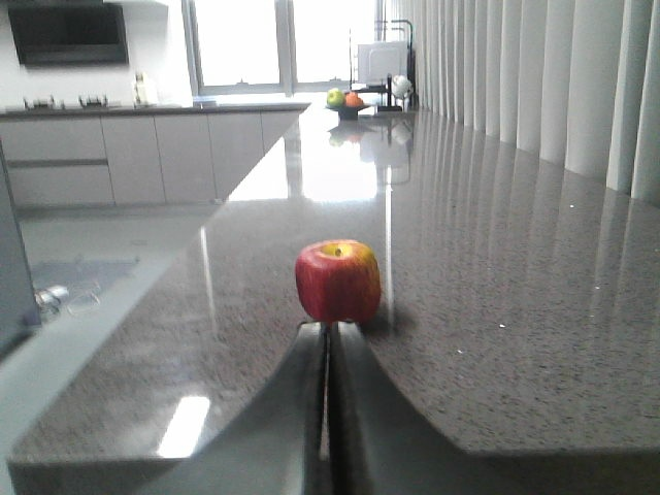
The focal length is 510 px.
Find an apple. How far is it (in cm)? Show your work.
Position in the image: (337, 277)
Edges: (296, 281), (380, 281)
Span in the image = 380 - 296 = 84 px
Actual span: about 6.8 cm
Depth = focal length * actual span / span in the image = 510 * 6.8 / 84 = 41.3 cm
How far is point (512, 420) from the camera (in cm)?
30.4
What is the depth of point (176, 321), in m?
0.45
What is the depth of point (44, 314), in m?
2.51
